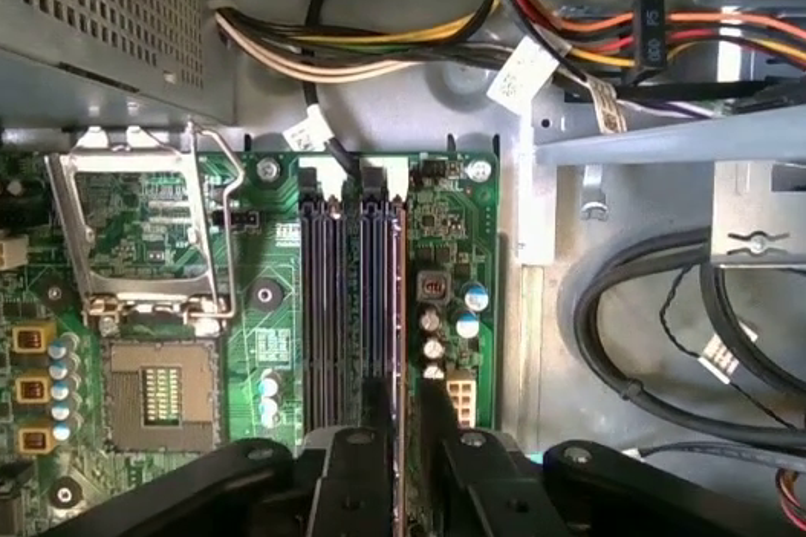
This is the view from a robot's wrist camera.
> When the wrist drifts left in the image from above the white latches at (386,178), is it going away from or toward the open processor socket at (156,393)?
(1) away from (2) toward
(2)
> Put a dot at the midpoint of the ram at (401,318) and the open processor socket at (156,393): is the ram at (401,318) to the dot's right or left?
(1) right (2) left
(1)
